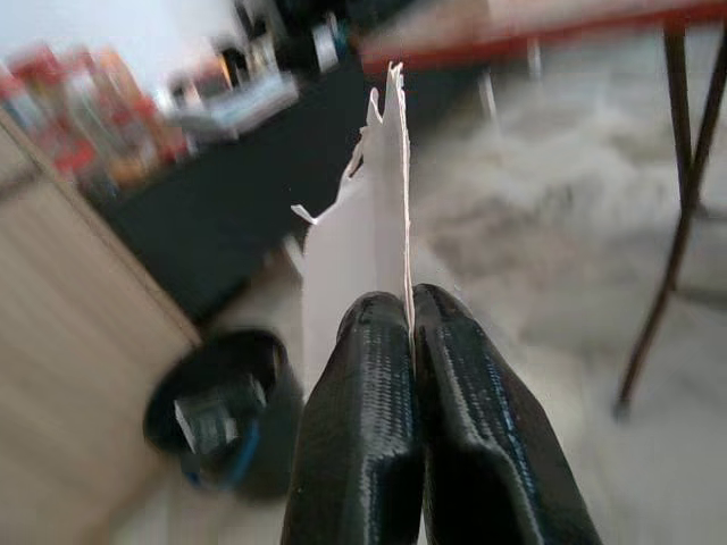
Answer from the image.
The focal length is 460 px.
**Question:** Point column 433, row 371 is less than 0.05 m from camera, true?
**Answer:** no

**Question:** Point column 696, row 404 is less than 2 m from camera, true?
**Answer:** yes

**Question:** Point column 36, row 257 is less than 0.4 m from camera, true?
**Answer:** no

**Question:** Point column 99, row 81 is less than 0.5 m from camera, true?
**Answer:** no

